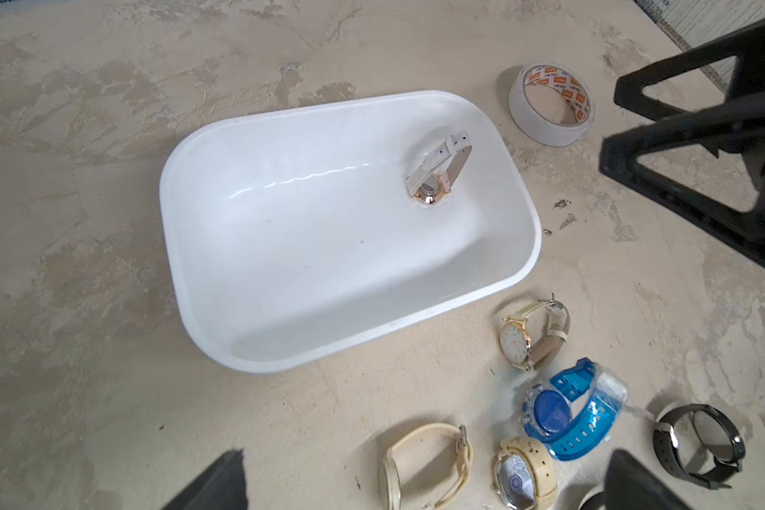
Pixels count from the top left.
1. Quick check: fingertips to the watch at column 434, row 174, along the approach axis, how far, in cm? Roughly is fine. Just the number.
25
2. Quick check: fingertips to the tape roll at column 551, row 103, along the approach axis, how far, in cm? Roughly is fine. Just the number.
39
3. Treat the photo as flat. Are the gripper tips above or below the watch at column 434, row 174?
below
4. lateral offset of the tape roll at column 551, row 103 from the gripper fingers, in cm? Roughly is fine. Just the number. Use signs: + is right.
14
